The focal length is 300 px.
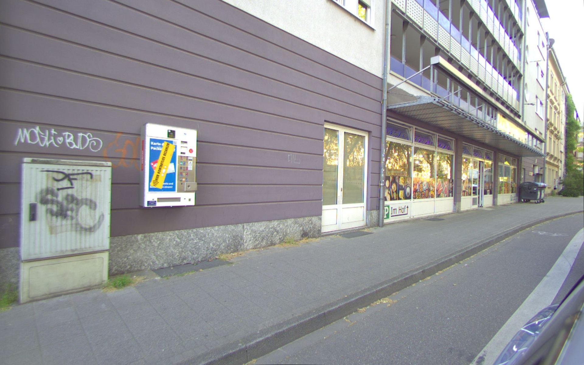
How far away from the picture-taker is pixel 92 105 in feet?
11.8

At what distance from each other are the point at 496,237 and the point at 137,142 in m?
8.30

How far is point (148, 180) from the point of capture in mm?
3796

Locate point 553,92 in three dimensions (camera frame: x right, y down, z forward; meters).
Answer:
(27.36, -8.54, 31.12)

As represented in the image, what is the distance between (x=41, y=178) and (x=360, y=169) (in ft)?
21.3

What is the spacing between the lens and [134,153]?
395 cm

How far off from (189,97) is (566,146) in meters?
54.9

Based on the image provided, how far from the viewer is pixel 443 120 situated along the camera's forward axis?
1075 cm

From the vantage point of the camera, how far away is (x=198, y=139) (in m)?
4.54

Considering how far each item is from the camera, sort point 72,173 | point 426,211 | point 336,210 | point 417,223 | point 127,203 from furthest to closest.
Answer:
1. point 426,211
2. point 417,223
3. point 336,210
4. point 127,203
5. point 72,173

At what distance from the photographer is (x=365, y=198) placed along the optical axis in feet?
26.0

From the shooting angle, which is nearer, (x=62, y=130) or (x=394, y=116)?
(x=62, y=130)

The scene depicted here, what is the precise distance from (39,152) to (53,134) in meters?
0.22

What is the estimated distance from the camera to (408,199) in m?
9.60

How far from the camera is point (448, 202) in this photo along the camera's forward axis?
39.4 feet

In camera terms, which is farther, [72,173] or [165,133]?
[165,133]

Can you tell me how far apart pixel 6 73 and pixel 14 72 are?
0.07 m

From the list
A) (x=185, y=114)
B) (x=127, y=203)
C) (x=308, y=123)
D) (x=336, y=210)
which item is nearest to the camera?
(x=127, y=203)

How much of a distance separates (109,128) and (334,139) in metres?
4.65

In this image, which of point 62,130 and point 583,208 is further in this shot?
point 583,208

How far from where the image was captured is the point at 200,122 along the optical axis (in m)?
4.56

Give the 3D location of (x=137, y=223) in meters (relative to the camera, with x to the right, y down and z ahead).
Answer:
(-1.98, 0.56, 3.95)

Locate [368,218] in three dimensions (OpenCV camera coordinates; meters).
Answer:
(2.12, 1.02, 7.97)
